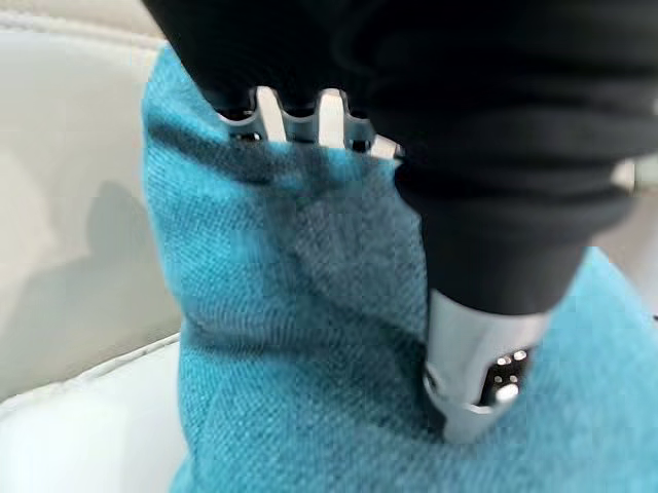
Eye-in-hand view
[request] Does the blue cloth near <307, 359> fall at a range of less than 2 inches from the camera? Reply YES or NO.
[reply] NO
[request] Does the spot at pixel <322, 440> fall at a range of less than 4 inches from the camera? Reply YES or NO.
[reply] YES
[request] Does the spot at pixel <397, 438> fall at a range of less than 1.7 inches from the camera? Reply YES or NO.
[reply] NO
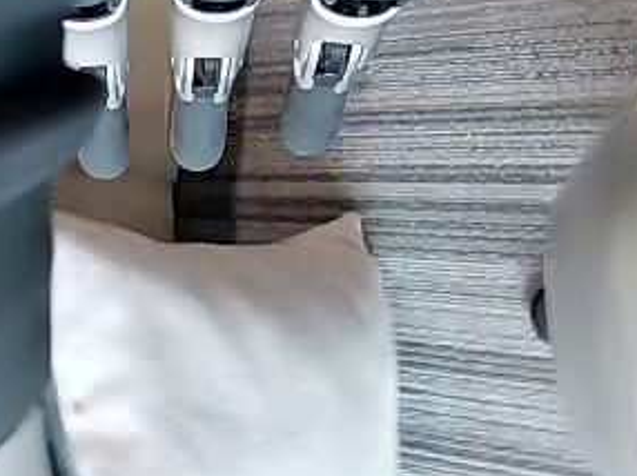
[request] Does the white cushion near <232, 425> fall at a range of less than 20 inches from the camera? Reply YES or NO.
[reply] YES
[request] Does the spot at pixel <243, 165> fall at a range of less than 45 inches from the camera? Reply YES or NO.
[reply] YES
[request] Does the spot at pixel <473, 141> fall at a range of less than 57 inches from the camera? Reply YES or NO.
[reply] YES
